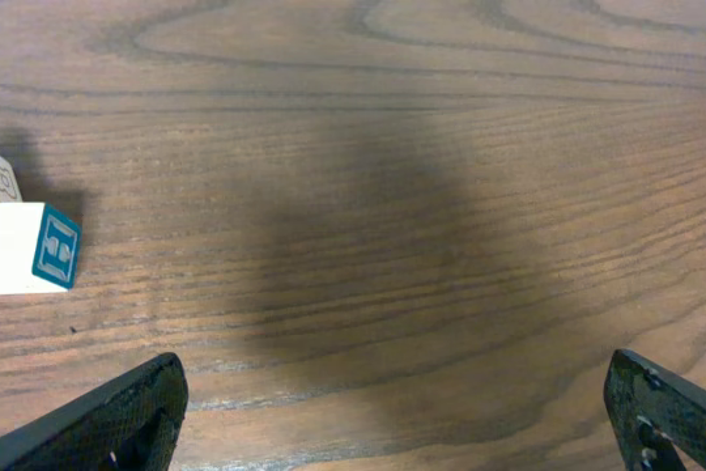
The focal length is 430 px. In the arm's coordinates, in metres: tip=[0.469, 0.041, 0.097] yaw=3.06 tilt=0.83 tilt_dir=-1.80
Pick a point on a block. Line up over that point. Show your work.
Block: pixel (26, 237)
Where the gripper would land: (350, 399)
Error right in the picture ≈ -0.129 m
Error up in the picture ≈ 0.056 m
Picture right, in the arm's axes = (cos(yaw), sin(yaw)) = (cos(3.06), sin(3.06)) = (-0.997, 0.082)
Picture up, in the arm's axes = (-sin(yaw), cos(yaw)) = (-0.082, -0.997)
Move = error right * picture right + error up * picture up = -0.129 * (-0.997, 0.082) + 0.056 * (-0.082, -0.997) = (0.124, -0.066) m
New position = tip + move = (0.469, 0.041) + (0.124, -0.066) = (0.593, -0.025) m
Distance to move = sqrt(0.124^2 + (-0.066)^2) = 0.140 m
Lined up already (within 0.02 m)? 0.140 >= 0.02, so no
